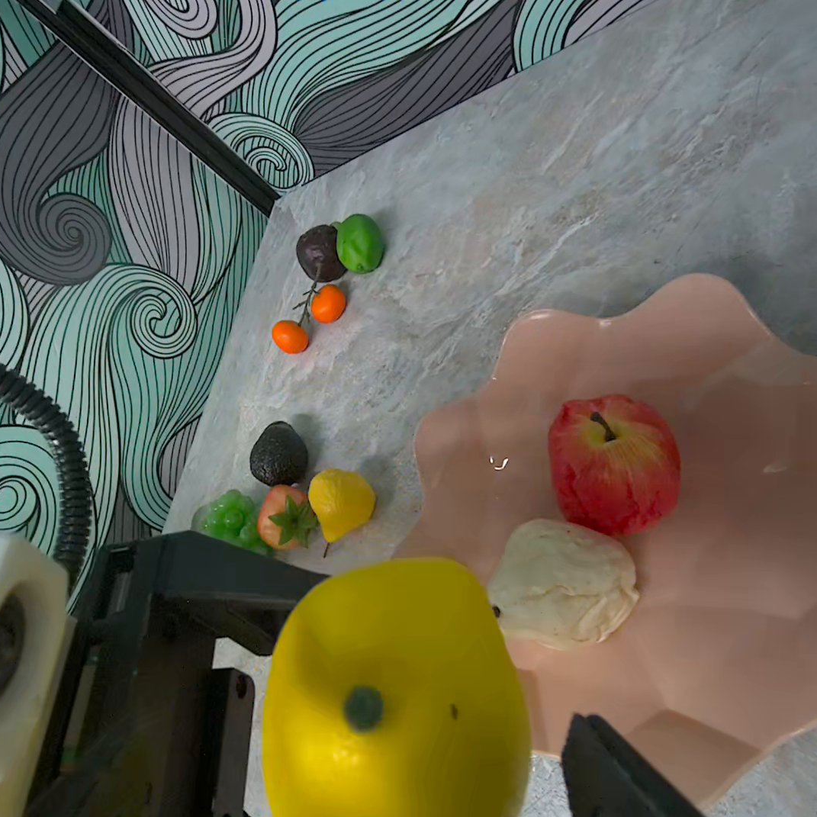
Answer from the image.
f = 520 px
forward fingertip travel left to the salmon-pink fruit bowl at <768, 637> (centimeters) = 10.8
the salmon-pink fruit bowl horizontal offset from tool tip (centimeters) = 18.8 to the right
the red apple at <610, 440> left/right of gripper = right
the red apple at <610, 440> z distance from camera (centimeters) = 26.3
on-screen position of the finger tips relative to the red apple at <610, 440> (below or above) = below
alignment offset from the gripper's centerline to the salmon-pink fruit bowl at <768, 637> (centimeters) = 18.8 to the right, then 8.7 down
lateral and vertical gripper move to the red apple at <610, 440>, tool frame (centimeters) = 13.3 to the right, then 2.7 down
